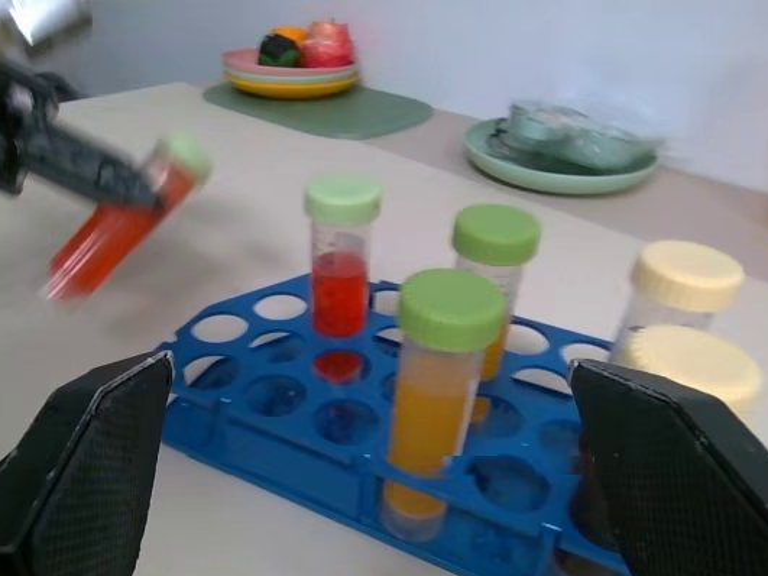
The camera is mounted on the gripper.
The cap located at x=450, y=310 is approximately 0.03 m in width.
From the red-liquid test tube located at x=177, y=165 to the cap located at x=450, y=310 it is 0.19 m.
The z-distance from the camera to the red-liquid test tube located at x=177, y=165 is 0.30 m.
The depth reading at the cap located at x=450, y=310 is 0.18 m.
